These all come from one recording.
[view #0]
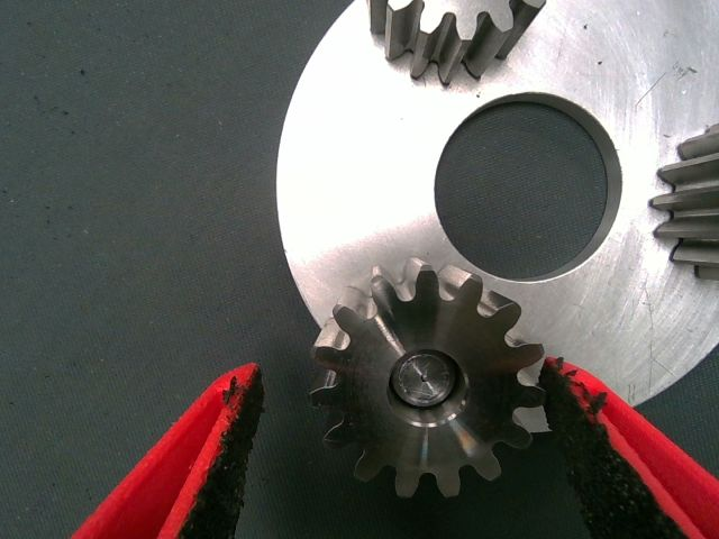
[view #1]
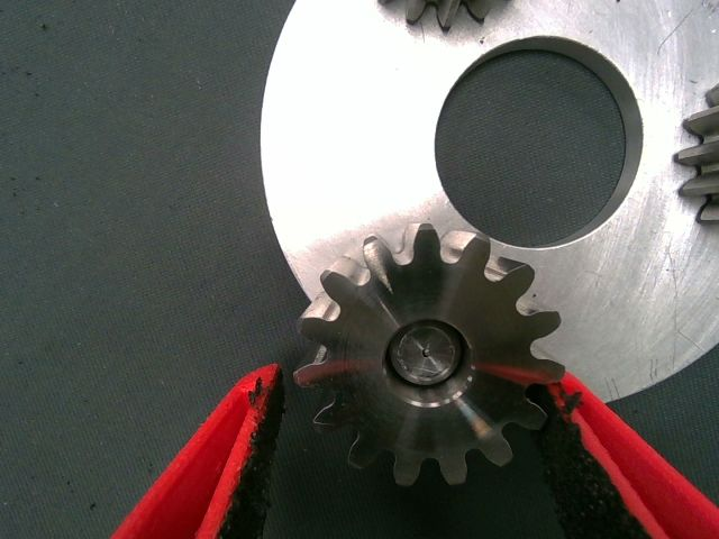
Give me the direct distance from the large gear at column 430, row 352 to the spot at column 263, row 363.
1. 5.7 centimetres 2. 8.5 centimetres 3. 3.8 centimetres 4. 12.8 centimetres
1
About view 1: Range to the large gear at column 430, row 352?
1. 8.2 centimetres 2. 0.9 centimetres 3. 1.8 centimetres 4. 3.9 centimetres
1
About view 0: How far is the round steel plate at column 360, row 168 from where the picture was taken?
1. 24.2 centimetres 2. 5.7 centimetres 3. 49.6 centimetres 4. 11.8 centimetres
4
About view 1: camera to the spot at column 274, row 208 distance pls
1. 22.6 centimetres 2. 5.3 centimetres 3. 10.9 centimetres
3
